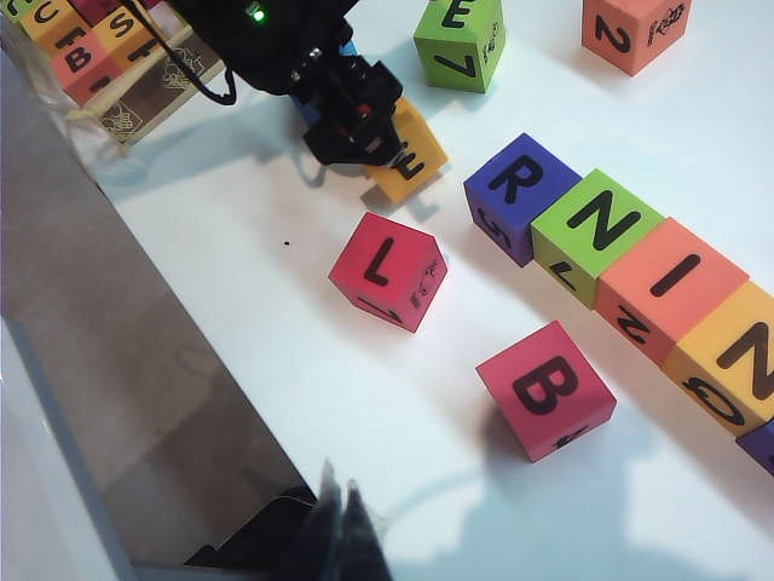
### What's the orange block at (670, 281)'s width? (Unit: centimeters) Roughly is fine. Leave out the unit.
6

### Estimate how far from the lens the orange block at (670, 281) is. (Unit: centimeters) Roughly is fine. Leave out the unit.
28

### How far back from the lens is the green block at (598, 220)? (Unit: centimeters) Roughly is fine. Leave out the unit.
31

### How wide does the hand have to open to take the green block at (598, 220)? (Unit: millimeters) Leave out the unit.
65

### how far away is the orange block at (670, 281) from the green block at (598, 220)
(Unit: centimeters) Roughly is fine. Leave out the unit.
5

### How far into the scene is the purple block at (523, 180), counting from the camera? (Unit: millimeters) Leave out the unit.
330

